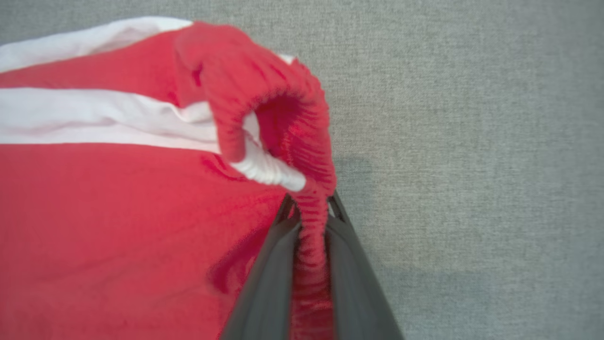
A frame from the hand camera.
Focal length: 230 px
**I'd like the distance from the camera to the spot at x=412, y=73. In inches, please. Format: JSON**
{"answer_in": 4.8}

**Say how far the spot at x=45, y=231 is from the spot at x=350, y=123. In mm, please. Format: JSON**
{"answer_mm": 183}

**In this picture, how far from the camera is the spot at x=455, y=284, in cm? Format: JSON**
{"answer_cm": 12.1}

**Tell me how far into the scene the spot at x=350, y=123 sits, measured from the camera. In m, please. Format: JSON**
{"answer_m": 0.123}

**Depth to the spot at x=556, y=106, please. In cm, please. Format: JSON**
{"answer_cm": 12.1}

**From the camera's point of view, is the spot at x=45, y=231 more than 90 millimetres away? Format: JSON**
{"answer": true}

